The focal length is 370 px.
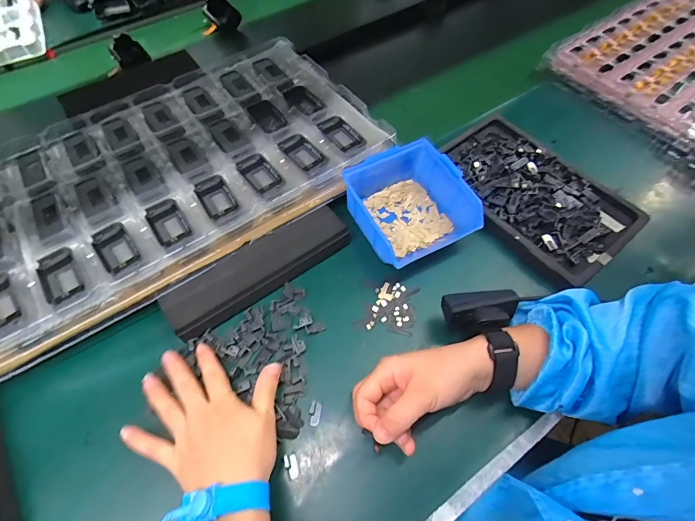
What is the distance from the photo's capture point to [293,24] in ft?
2.854

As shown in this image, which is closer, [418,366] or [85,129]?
[418,366]

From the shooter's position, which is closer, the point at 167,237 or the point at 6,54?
the point at 167,237

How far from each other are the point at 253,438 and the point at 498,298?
260mm

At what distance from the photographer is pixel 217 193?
437 millimetres

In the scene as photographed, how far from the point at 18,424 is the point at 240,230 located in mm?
278

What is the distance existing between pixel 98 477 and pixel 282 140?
0.411 meters

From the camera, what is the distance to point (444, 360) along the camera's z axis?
32.5cm

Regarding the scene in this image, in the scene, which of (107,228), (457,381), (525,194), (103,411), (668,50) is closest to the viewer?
(457,381)

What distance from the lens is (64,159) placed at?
47.8 cm

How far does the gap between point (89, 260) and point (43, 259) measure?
0.052 m

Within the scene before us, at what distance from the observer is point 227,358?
1.255 ft

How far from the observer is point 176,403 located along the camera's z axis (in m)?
0.343

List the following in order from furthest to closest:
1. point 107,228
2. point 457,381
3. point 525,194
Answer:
1. point 525,194
2. point 107,228
3. point 457,381

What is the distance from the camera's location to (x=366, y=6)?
888 millimetres

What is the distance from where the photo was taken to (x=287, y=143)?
47.7 cm

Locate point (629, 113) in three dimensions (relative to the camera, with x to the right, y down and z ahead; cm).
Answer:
(41.3, -21.5, 53.7)

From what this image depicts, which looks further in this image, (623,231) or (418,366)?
(623,231)

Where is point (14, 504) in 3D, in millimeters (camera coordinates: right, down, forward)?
(-289, 212, 318)

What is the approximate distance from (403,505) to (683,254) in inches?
17.25

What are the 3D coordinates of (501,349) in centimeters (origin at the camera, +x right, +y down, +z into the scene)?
(13.7, 7.9, 32.5)

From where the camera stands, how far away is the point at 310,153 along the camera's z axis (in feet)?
1.529

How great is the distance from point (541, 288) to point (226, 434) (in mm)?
371
